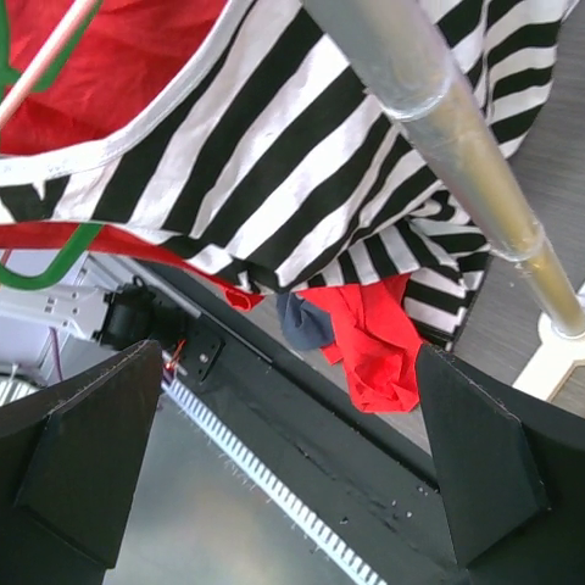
I need the approach-axis distance from the fingertips to the pole. Roughly is fine. 3 cm
Is the pole rightward of where the gripper currently is? True or false? True
